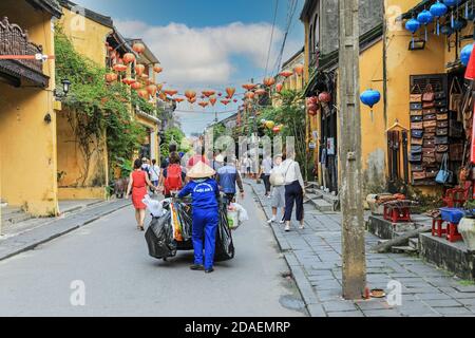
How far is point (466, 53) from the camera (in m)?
8.01
